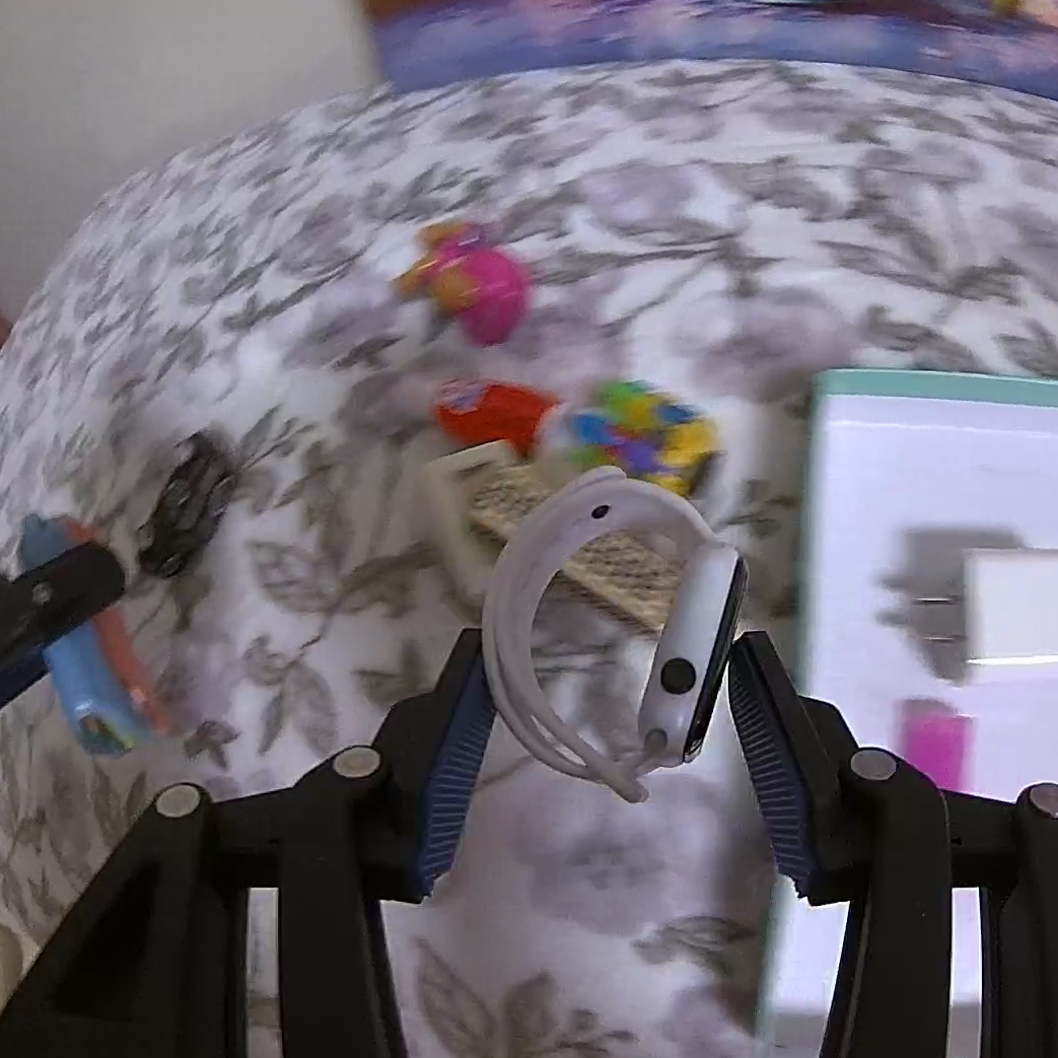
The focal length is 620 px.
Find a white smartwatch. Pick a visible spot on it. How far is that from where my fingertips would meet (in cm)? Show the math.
Where the fingertips would meet: pixel (612, 652), depth ≈ 12.9 cm
White smartwatch: pixel (604, 500), depth ≈ 12.2 cm
Ahead = object depth - fingertip depth = 12.2 - 12.9 = -0.7 cm
Right of the fingertips ≈ -0.2 cm
Down from the fingertips ≈ -3.3 cm
Total distance = sqrt(ahead^2 + right^2 + down^2) = sqrt((-0.7)^2 + (-0.2)^2 + (-3.3)^2) = 3.4 cm
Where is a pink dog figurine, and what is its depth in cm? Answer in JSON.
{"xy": [469, 276], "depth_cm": 24.3}
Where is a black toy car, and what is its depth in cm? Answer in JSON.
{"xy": [198, 491], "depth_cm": 24.1}
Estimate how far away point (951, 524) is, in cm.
19.4
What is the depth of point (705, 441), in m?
0.20
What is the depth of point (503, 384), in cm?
23.9
